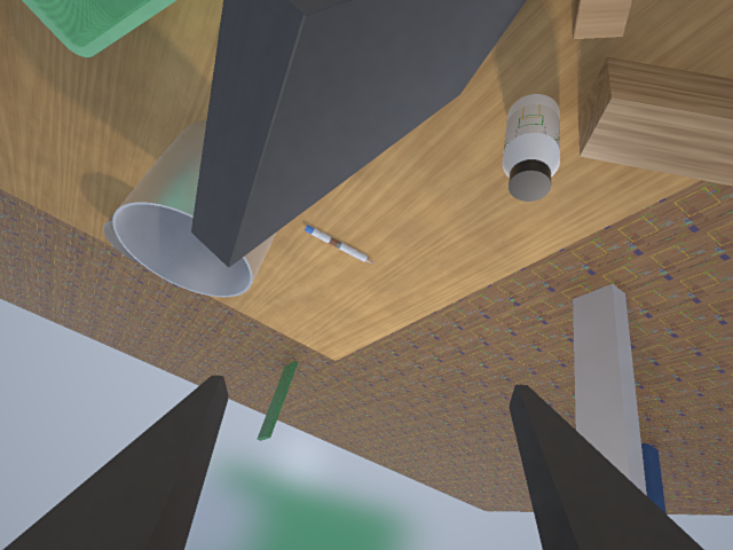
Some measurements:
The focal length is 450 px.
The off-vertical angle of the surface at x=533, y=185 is 90 deg.
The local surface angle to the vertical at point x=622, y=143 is 90 deg.
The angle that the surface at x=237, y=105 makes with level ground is 22 deg.
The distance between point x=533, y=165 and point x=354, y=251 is 297 mm.
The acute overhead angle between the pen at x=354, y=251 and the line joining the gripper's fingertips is 27 deg.
